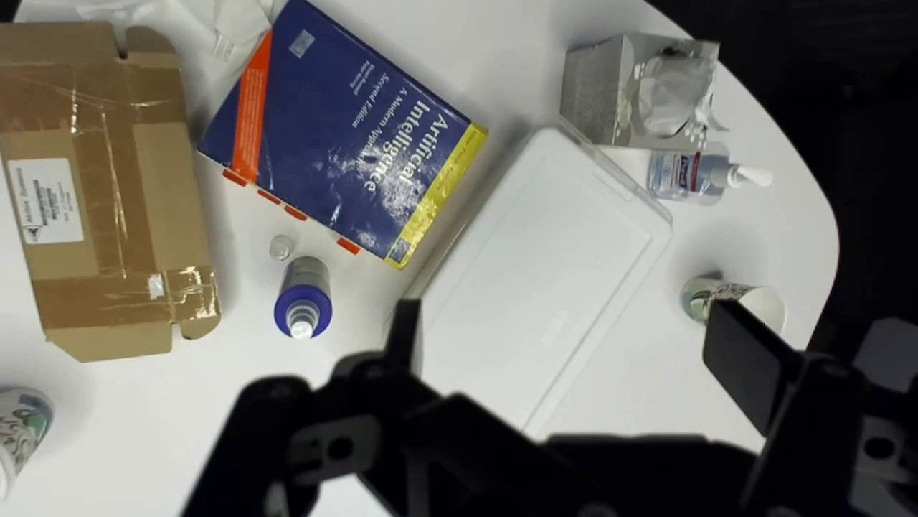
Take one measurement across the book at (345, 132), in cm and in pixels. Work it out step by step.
True span ≈ 20.9 cm
Opposite edges: (267, 83), (446, 197)
Span in the image = √((446 − 267)² + (197 − 83)²) = 212 px
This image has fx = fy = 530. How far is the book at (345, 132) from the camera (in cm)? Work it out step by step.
Distance from the camera = focal length × true span ÷ span in the image = 530 × 20.9 ÷ 212 = 52.2 cm
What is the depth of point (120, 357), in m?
0.522
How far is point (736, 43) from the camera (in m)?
1.378
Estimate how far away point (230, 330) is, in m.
0.586
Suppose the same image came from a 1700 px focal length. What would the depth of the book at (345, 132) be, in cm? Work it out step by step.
Distance from the camera = focal length × true span ÷ span in the image = 1700 × 20.9 ÷ 212 = 167.6 cm
